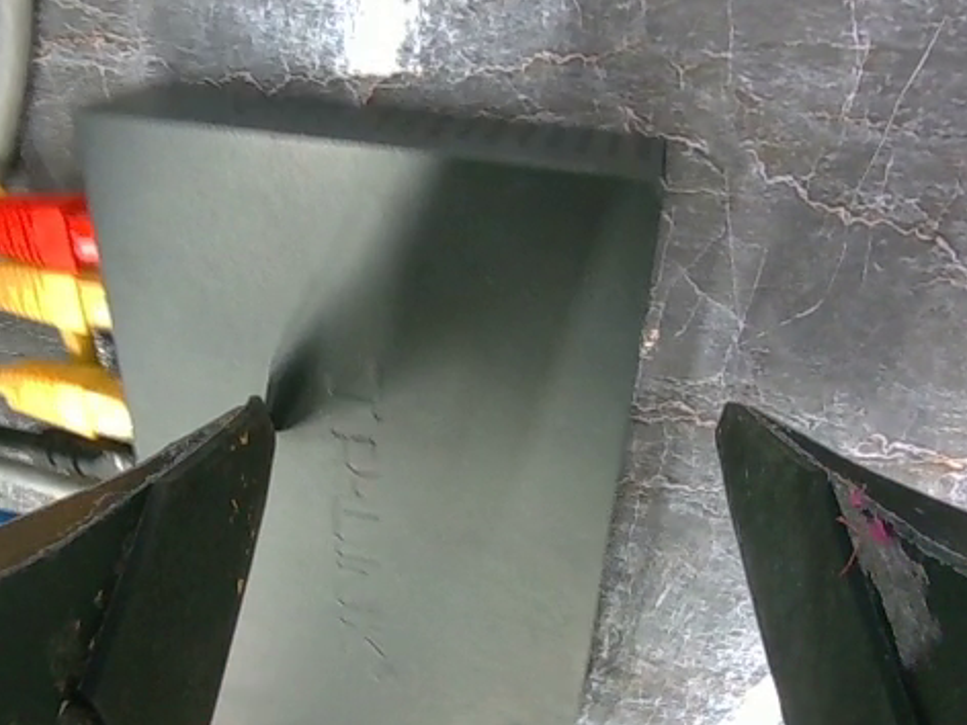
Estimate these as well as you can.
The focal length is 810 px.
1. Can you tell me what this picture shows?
Two dark gripper fingers reach over a dark grey-green, box-like object with faint marks on its face, lying on a scratched, cracked grey surface beside some red, yellow and black items.
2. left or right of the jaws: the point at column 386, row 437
left
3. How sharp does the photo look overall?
Somewhat soft and blurry.
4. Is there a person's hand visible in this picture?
No, no hand is visible.
